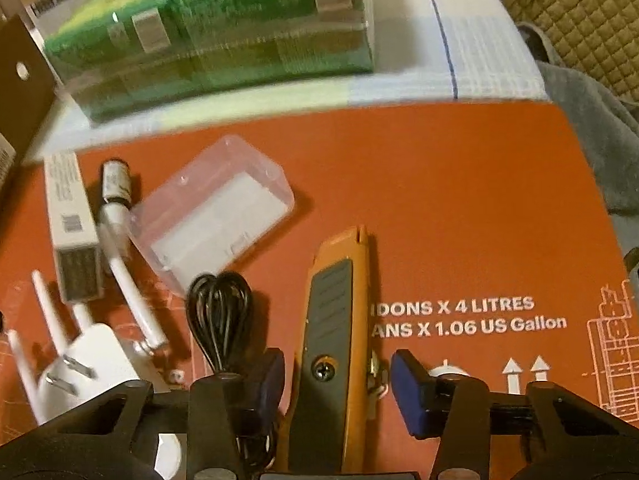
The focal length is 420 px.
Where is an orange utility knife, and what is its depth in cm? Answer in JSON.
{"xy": [331, 347], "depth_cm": 16.9}
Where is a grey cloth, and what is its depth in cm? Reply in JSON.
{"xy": [615, 141], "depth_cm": 45.4}
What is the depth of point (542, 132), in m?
0.24
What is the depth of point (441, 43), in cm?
30.2
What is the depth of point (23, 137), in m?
0.33
